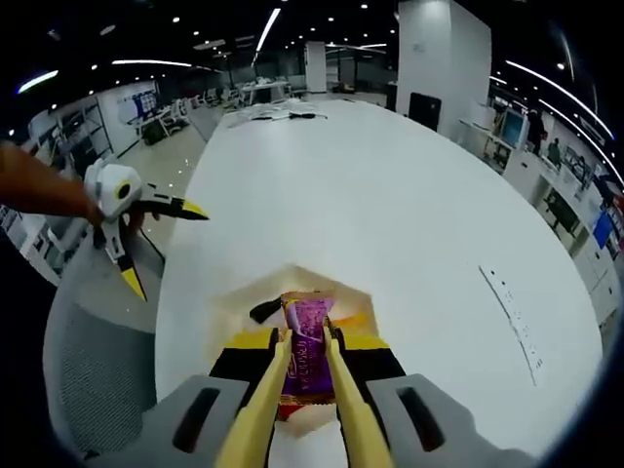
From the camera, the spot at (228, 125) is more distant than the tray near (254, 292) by 0.707 metres.
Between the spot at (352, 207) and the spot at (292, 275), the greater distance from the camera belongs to the spot at (352, 207).
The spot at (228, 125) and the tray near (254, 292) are 1.073 metres apart.
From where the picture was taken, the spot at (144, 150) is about 3.711 metres away.
